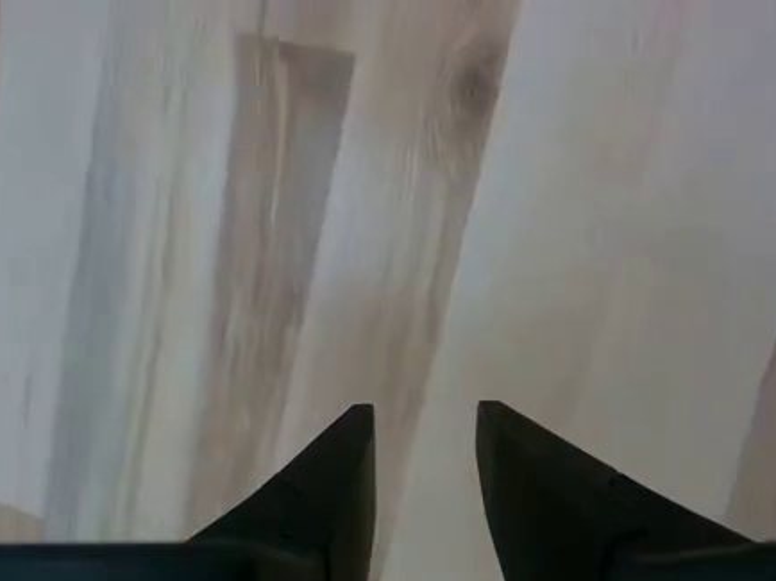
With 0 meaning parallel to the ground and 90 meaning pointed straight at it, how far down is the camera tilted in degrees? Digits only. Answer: 77
